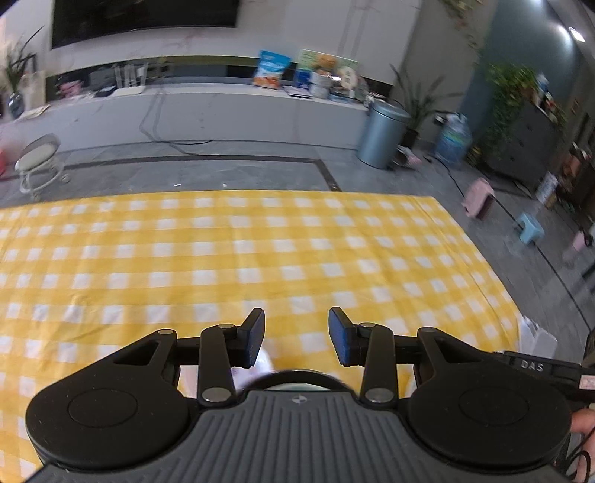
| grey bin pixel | 383,136 |
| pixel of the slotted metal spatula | not in this picture |
